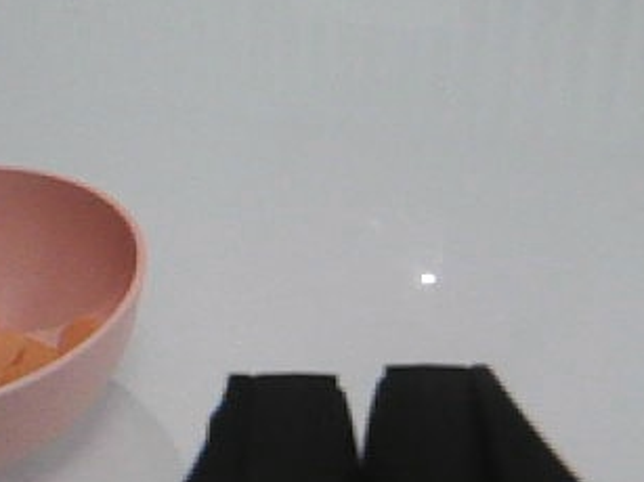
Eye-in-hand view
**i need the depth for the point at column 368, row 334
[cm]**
40.4cm

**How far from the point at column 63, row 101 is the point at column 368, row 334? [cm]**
25.8cm

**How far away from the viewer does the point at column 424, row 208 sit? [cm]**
48.2cm

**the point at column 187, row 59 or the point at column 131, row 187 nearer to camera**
The point at column 131, row 187

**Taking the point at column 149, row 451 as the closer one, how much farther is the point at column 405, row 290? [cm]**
7.8cm

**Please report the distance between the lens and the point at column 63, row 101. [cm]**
57.1cm

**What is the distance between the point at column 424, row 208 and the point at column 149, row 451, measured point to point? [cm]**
18.8cm

